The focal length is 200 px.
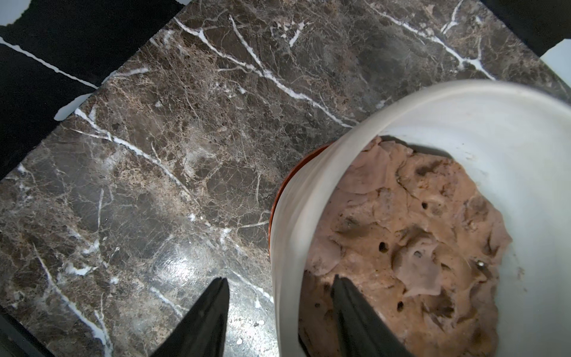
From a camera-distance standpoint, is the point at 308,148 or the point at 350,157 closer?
the point at 350,157

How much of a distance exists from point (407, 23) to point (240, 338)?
1.512ft

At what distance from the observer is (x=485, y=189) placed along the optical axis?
0.526ft

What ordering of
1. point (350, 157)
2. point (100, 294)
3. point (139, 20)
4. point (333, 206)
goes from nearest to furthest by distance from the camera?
1. point (350, 157)
2. point (333, 206)
3. point (100, 294)
4. point (139, 20)

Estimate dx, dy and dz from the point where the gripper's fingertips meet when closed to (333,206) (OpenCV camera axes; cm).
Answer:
(3.8, -2.8, 5.0)

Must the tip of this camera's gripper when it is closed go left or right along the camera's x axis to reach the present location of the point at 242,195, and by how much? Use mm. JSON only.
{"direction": "left", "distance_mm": 47}

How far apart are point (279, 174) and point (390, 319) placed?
170mm

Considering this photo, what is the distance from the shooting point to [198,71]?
26.0 cm

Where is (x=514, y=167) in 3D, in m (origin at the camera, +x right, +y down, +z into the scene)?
(0.167, -0.004, 0.142)

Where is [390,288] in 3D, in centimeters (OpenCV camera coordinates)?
(7.7, 7.5, 13.9)

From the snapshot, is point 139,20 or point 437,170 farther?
point 139,20

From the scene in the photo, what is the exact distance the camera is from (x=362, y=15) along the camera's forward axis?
29.2 centimetres

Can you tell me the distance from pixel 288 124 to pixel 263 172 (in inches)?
2.69

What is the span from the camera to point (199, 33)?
26.6 cm

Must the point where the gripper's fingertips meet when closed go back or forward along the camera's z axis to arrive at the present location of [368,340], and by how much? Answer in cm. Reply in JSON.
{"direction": "back", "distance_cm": 3.4}

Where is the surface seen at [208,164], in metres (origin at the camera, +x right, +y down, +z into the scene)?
(-0.090, -0.010, 0.250)

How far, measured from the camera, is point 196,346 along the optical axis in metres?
0.065

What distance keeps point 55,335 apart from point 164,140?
22.8 centimetres

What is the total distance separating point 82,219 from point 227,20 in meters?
0.293

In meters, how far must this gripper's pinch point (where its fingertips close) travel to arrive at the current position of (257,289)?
0.169

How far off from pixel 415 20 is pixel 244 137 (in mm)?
306

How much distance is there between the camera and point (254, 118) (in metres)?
0.261

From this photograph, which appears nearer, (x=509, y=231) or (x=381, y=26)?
(x=509, y=231)

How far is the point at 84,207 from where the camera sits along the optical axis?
9.11 inches

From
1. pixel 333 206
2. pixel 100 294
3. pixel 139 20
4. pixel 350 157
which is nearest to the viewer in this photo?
pixel 350 157

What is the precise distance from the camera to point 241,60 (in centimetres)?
26.8

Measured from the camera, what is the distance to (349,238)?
143 mm
